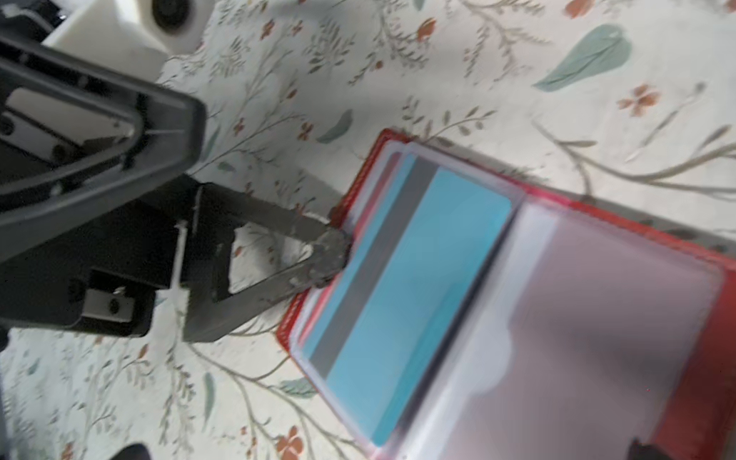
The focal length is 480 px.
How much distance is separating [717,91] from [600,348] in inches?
3.03

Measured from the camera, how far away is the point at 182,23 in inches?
7.93

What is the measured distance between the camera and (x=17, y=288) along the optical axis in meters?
0.148

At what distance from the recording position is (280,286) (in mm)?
200

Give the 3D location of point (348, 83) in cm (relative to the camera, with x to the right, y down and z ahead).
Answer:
(-1.1, -7.6, 26.3)

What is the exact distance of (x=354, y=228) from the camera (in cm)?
20.3

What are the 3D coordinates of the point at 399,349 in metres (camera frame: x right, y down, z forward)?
(0.011, 0.037, 0.165)

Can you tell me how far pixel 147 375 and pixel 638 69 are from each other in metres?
0.303

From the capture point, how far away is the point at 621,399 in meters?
0.119

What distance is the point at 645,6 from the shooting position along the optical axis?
0.153 m

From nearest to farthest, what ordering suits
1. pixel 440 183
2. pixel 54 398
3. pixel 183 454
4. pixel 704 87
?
pixel 704 87 < pixel 440 183 < pixel 183 454 < pixel 54 398

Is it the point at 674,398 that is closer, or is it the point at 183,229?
the point at 674,398

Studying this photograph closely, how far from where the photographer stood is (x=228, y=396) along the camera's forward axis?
0.803ft

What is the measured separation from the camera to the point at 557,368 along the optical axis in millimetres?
132

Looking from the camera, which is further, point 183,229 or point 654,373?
point 183,229

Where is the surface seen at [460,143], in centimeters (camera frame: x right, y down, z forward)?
(3.8, -3.3, 19.2)

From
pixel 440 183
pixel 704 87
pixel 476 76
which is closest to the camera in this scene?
pixel 704 87

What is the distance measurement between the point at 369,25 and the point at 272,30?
11.9 centimetres

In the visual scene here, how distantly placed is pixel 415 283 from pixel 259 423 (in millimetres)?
105

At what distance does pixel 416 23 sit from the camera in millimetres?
236

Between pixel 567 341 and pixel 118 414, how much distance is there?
0.292 m

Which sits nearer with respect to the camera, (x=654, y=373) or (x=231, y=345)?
(x=654, y=373)

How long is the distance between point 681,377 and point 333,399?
0.112 m
